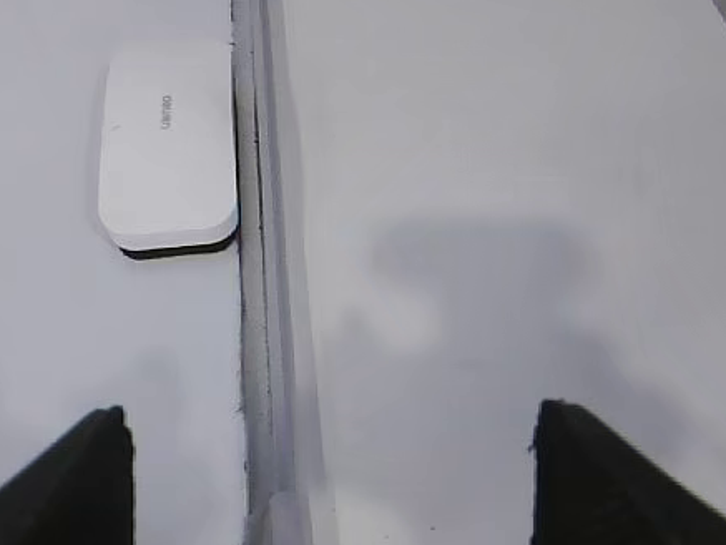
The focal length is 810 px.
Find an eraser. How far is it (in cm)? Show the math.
Position in the image: (166, 148)
Edge pixels: (100, 147), (235, 147)
Size in pixels = 235 - 100 = 135 px
Real size ≈ 6.3 cm
Distance = focal length * real size / size in pixels = 810 * 6.3 / 135 = 37.8 cm
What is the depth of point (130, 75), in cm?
41.3
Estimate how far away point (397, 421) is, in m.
0.337
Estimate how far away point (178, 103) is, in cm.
39.8
